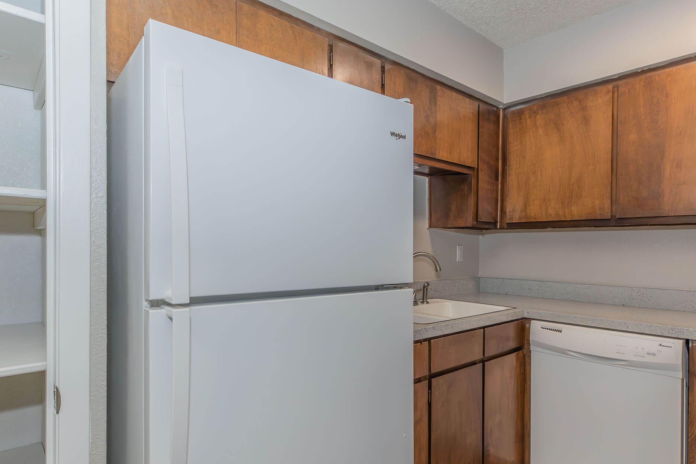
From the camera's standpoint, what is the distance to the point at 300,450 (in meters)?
1.02

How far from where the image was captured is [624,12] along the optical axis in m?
2.18

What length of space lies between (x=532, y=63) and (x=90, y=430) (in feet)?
9.09

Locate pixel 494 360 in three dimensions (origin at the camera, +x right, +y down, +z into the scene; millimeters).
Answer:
(700, 619, 1923)

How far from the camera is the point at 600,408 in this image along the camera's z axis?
5.97 feet

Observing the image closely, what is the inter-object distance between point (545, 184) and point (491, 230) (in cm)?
56

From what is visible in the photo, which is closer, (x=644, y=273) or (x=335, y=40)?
(x=335, y=40)

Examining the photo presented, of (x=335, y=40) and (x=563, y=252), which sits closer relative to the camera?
(x=335, y=40)

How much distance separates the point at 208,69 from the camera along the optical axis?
914mm

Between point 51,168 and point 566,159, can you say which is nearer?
point 51,168

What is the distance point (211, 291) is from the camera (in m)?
0.90

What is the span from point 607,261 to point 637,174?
0.57m

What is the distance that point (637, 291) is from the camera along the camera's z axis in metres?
2.24

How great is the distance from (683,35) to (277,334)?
2342mm

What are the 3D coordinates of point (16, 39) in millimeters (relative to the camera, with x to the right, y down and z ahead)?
(-816, -472, 1045)

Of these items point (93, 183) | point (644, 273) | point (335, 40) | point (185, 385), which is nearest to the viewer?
point (185, 385)

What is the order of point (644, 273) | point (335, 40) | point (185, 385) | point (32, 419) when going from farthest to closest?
1. point (644, 273)
2. point (335, 40)
3. point (32, 419)
4. point (185, 385)

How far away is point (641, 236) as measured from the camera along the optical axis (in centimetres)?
227

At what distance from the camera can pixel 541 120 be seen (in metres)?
2.45

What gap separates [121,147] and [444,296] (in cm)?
204

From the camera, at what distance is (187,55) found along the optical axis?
89 centimetres

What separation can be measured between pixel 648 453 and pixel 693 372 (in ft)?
1.31

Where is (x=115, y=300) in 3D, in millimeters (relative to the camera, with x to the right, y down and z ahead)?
(-659, 195, 1165)
